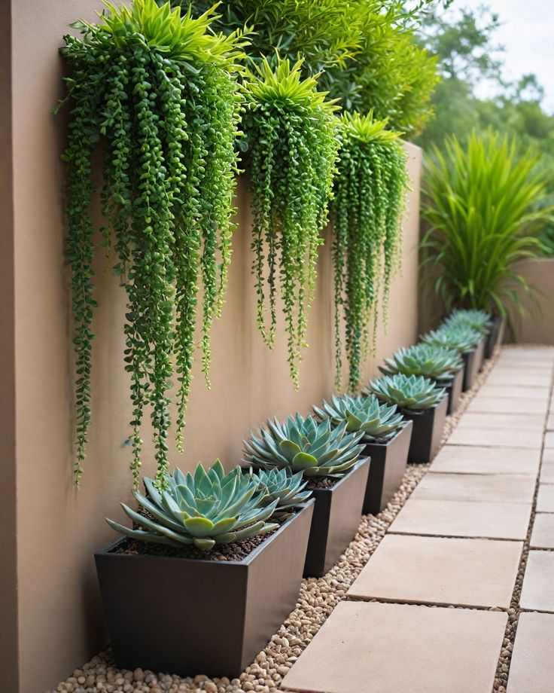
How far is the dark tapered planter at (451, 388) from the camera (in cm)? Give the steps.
Opposite edges: (462, 367), (448, 414)
True size ≈ 32.6 cm
Size in pixels = √((462 - 448)² + (414 - 367)²) = 49 px
Focal length ≈ 820 px
Distance from the camera = focal length · true size / size in pixels = 820 · 32.6 / 49 = 545.6 cm
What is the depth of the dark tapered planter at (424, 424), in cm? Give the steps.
Opposite edges: (447, 393), (409, 463)
True size ≈ 41.9 cm
Size in pixels = √((447 - 409)² + (463 - 393)²) = 80 px
Distance from the camera = focal length · true size / size in pixels = 820 · 41.9 / 80 = 429.5 cm
